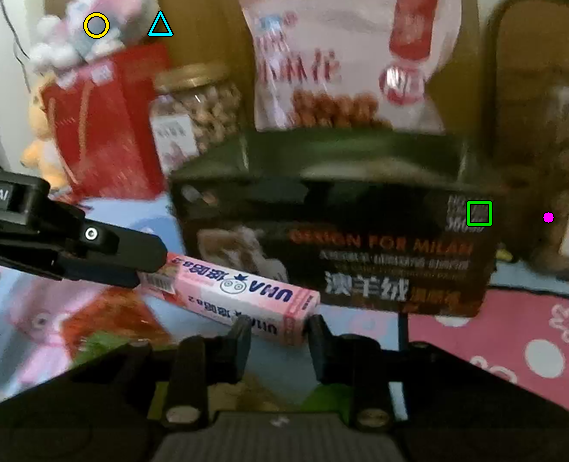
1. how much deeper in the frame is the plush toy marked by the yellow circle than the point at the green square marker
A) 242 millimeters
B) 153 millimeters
B
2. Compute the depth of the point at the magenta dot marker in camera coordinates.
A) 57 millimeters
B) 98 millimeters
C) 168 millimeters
C
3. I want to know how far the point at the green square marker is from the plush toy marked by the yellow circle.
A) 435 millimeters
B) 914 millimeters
A
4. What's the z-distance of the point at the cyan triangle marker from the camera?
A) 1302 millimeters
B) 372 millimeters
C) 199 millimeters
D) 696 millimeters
B
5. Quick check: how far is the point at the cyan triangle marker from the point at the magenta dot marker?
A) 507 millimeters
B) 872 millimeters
A
